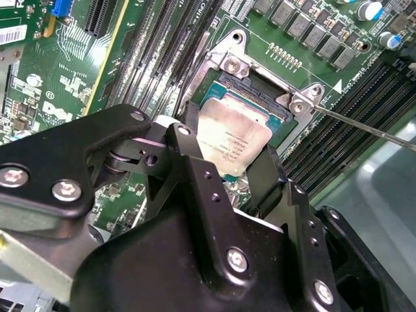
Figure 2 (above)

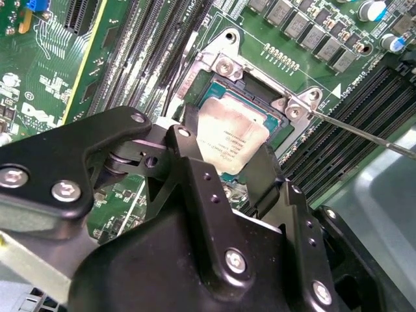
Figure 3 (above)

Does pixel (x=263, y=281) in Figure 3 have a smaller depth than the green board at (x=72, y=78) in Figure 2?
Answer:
Yes.
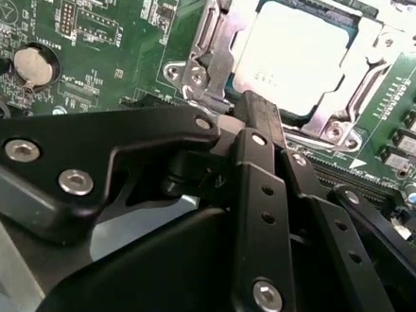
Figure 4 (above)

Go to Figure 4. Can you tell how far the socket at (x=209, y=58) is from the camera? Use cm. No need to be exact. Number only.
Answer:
17
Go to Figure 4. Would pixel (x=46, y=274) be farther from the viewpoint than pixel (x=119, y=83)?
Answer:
No.
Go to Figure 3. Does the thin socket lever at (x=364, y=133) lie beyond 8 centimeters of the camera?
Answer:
Yes.
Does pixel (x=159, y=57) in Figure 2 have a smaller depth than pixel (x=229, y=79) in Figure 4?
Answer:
Yes.
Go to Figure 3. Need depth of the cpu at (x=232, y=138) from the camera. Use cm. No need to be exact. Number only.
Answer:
15
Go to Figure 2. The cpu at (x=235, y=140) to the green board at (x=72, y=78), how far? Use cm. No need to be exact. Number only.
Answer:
11
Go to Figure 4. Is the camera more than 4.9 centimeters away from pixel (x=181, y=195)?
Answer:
Yes.
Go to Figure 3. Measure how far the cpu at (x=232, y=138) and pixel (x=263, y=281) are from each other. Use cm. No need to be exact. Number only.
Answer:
9
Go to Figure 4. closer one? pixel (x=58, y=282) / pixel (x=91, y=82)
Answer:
pixel (x=58, y=282)
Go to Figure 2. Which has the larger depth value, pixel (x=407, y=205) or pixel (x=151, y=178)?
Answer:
pixel (x=407, y=205)
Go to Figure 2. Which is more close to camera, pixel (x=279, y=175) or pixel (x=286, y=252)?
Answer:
pixel (x=286, y=252)
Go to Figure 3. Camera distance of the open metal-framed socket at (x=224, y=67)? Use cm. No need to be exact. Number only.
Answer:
13
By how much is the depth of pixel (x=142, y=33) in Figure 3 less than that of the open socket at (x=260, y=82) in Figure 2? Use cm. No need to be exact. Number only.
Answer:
2
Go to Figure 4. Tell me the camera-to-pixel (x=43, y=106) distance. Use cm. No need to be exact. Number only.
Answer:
21
